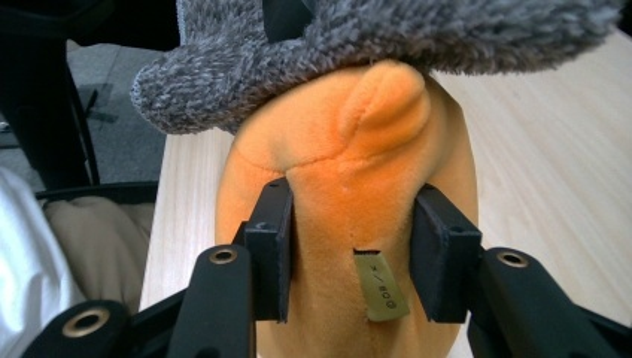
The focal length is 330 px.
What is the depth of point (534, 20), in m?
0.068
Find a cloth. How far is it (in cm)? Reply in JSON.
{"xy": [388, 36], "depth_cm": 8.1}
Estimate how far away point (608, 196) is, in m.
0.260
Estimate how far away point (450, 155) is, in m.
0.098
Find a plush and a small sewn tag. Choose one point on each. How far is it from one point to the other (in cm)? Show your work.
Plush: pixel (351, 149), depth ≈ 7.5 cm
Small sewn tag: pixel (380, 288), depth ≈ 8.1 cm
Difference in the image plane ≈ 3.5 cm
Depth difference = 8.1 - 7.5 = 0.6 cm
Distance = sqrt(difference in the image plane^2 + depth difference^2) = sqrt(3.5^2 + 0.6^2) = 3.6 cm
